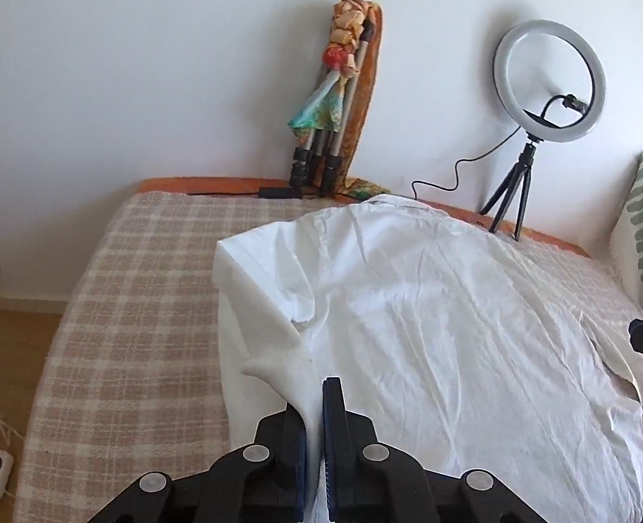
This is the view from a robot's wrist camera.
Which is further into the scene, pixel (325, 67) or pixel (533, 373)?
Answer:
When pixel (325, 67) and pixel (533, 373) are compared by camera distance, the farther is pixel (325, 67).
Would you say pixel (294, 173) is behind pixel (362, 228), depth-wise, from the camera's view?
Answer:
yep
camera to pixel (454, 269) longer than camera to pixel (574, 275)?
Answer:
nope
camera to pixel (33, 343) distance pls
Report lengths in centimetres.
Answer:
In this image, the depth of pixel (33, 343) is roughly 52.3 centimetres.
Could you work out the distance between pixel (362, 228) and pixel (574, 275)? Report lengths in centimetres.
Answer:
Pixel (362, 228) and pixel (574, 275) sit about 51.5 centimetres from each other.
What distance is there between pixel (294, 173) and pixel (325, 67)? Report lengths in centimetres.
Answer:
The vector from pixel (294, 173) to pixel (325, 67) has a length of 17.0 centimetres.
